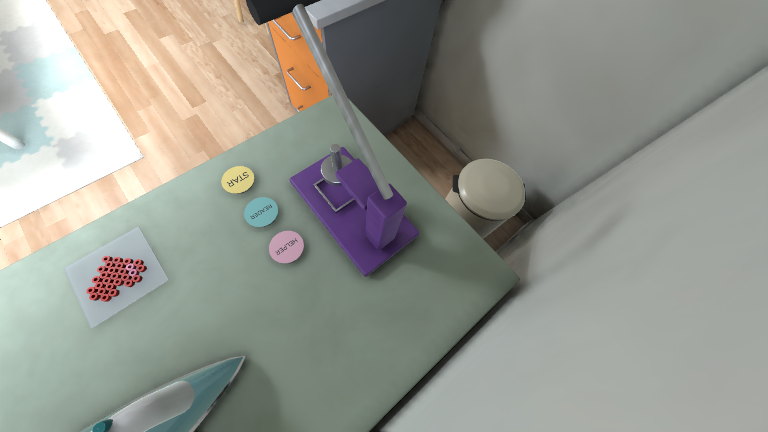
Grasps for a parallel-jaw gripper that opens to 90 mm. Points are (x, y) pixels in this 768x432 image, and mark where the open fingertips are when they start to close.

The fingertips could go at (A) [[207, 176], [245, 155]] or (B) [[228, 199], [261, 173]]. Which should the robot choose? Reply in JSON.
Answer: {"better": "B", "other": "misses"}

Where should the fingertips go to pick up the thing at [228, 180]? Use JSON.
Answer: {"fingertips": [[219, 192], [257, 169]]}

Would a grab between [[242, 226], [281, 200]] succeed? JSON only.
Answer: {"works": true}

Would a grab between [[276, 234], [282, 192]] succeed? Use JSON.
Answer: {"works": false, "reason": "slips"}

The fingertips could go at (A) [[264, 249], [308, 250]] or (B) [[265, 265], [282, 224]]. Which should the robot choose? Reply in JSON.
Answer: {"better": "A", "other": "slips"}

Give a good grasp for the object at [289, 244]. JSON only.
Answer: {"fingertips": [[267, 262], [306, 233]]}

